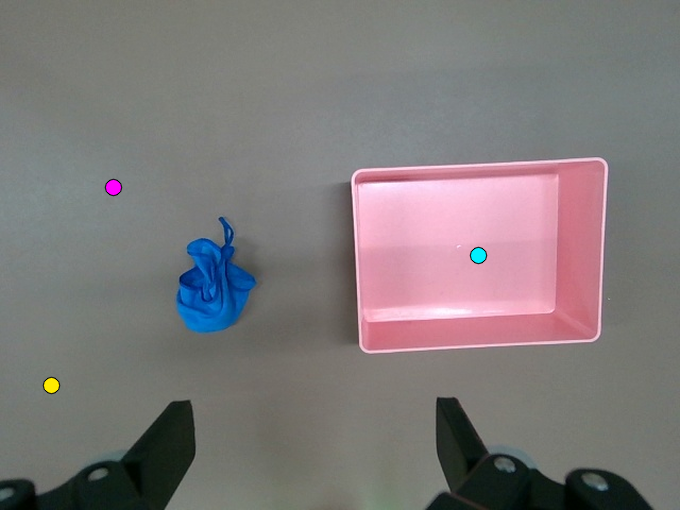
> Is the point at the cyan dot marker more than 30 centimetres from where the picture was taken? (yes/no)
Yes
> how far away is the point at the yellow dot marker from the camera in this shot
65 centimetres
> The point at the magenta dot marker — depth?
60 centimetres
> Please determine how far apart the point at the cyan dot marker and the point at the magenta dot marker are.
55 centimetres
